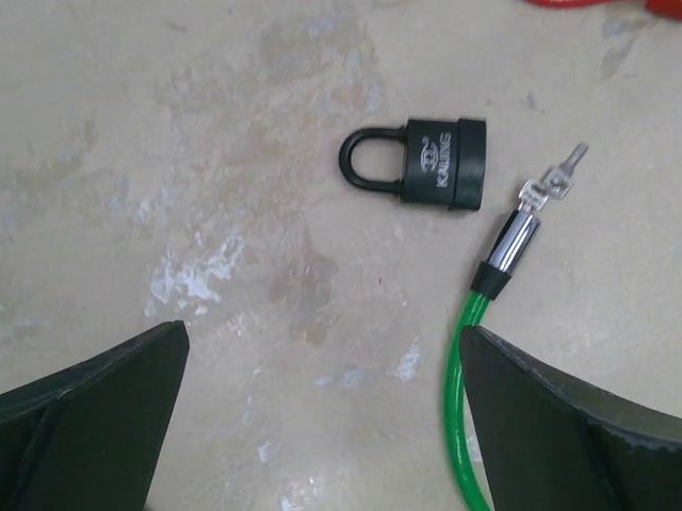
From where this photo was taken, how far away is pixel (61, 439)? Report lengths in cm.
Roughly 8.2 centimetres.
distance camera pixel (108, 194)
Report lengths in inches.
Roughly 11.5 inches.
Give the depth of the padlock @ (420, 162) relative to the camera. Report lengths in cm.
Roughly 27.3 centimetres.
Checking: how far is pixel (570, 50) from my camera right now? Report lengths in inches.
Roughly 12.0 inches.
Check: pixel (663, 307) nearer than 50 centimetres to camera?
Yes.
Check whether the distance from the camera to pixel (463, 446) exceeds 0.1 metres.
Yes.
